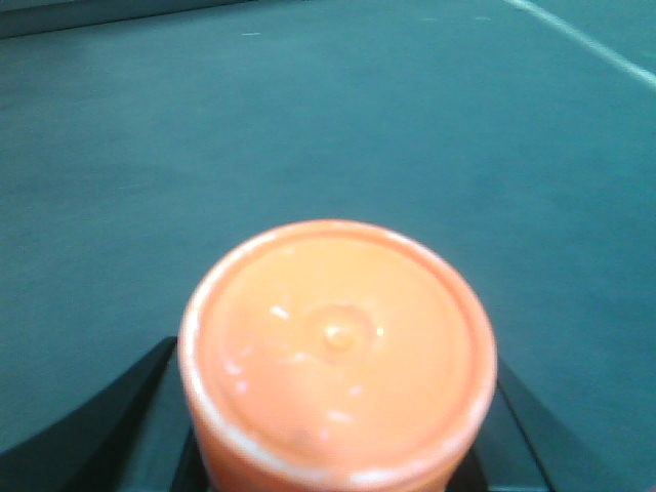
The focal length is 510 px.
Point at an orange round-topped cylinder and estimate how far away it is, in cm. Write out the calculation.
Location: (338, 354)
Endpoints: (179, 356), (495, 356)
Apparent span = 495 - 179 = 316 px
Actual span ~ 4.8 cm
Distance from the camera = focal length * actual span / apparent span = 510 * 4.8 / 316 = 7.7 cm
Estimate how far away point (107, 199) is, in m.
0.538
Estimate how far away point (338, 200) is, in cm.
54.7
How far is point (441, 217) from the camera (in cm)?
53.2
